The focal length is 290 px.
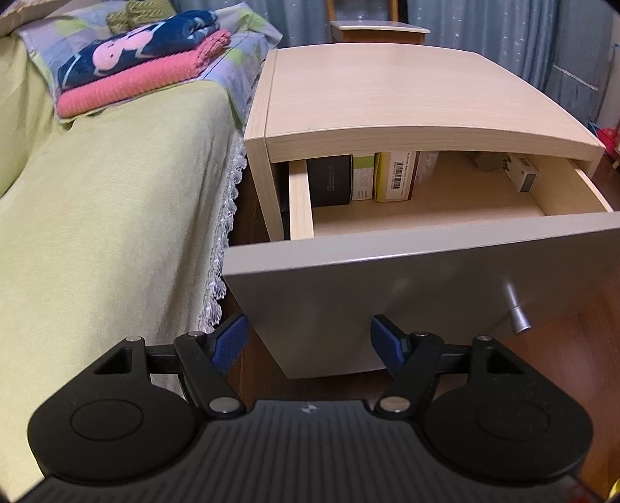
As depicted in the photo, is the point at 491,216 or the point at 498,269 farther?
the point at 491,216

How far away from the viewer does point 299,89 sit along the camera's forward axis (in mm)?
250

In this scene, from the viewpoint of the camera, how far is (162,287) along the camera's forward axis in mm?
298

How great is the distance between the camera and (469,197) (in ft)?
0.998

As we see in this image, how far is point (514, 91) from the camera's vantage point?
9.99 inches

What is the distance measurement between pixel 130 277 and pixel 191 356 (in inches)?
8.70

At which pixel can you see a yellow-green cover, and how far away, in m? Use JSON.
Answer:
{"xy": [97, 217], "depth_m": 0.260}

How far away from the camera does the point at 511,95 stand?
0.800 ft

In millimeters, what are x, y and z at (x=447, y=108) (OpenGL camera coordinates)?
(123, 138, -212)

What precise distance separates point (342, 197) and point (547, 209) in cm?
26.4

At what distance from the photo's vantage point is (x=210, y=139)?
18.86 inches

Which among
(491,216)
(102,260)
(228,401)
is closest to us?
(228,401)

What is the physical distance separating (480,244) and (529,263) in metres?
0.046

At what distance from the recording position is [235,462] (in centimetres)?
4.4

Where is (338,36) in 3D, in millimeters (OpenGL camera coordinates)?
(113, 937, -925)

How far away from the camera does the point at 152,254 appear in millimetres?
289

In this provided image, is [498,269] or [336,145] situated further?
[336,145]

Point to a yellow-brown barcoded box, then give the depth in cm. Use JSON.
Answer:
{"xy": [395, 176], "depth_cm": 28.8}

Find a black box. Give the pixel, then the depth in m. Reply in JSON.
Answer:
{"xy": [329, 180], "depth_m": 0.296}

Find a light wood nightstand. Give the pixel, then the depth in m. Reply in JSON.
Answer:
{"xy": [388, 93], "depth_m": 0.233}

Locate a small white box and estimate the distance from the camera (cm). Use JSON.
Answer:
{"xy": [521, 174], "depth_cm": 27.9}

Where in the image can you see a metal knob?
(517, 319)
